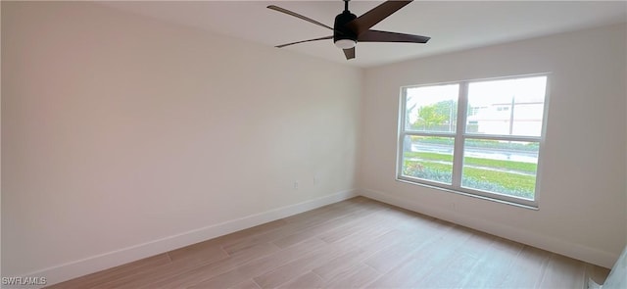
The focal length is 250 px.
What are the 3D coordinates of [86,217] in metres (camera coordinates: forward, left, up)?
(2.22, 2.00, -0.65)

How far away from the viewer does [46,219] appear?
207 centimetres

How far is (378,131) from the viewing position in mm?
4441

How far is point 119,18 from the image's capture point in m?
2.26

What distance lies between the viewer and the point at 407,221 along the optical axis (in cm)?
351

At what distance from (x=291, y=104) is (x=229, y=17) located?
56.2 inches

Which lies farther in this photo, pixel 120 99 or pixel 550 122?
pixel 550 122

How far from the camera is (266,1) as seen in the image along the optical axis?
2059 mm

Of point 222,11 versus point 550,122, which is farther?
point 550,122

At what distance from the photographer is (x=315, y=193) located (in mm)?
4039

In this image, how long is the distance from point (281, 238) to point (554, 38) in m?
3.70

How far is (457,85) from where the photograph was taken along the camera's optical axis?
3570mm

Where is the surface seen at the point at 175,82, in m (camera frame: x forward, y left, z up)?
(2.58, 1.41, 0.63)

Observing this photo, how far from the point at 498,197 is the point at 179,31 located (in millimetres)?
4191

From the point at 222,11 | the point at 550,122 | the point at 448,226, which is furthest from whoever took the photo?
the point at 448,226

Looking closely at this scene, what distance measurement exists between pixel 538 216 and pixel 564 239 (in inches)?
11.6

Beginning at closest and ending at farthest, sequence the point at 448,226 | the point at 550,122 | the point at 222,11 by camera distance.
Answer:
the point at 222,11
the point at 550,122
the point at 448,226

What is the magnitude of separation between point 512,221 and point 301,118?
2.97 m

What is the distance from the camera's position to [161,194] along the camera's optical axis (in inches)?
102

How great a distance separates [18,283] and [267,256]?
1.94 meters

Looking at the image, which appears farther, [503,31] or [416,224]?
[416,224]

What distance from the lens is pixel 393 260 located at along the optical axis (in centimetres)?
252

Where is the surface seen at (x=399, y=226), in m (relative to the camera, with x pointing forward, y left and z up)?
(3.33, -1.13, -1.09)
